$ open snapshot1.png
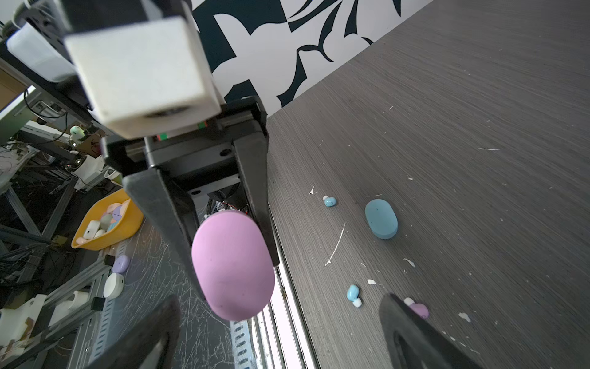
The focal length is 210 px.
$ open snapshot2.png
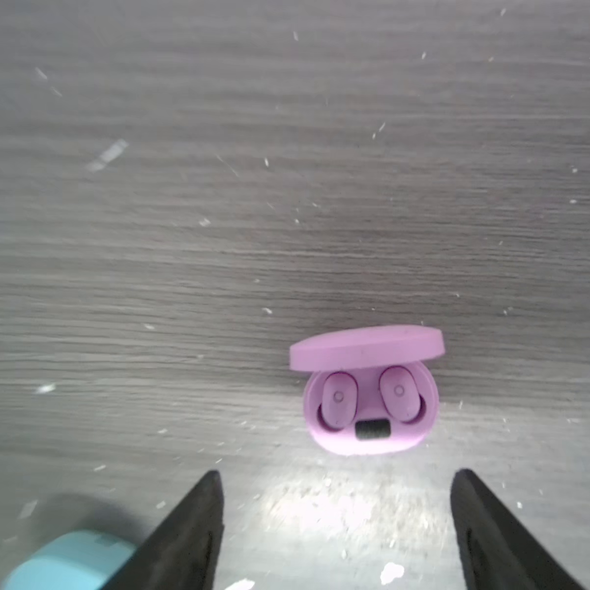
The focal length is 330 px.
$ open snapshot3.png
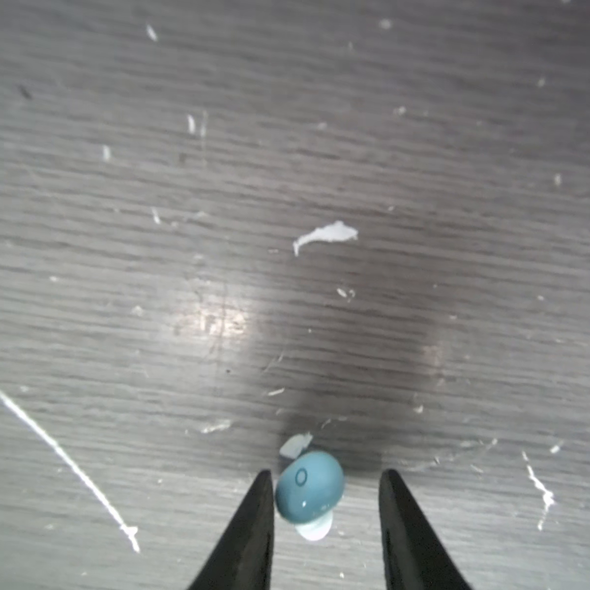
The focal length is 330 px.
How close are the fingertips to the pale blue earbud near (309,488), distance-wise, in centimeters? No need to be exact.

1 cm

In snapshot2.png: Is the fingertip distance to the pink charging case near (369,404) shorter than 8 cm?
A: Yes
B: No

A

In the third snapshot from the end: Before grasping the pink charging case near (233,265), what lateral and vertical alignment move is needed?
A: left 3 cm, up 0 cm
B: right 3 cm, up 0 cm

A

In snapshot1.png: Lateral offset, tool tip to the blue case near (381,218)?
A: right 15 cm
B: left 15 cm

A

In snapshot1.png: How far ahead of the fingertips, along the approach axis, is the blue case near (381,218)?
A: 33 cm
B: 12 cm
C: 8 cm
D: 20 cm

D

